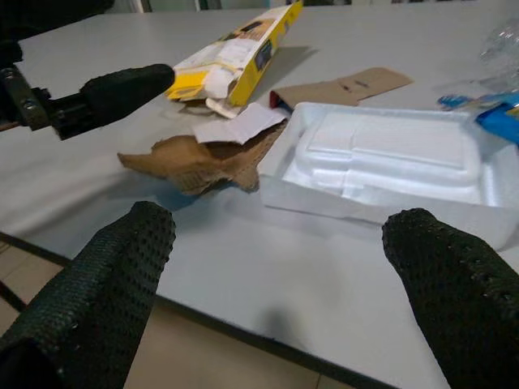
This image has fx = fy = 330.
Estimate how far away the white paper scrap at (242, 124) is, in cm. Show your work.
True span ≈ 6.5 cm
Edge pixels: (201, 142), (276, 111)
Apparent span = √((276 - 201)² + (142 - 111)²) = 81 px
Depth = focal length × true span / apparent span = 330 × 6.5 / 81 = 26.5 cm
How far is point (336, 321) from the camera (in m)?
0.152
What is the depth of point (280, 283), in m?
0.172
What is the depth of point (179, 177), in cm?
23.6
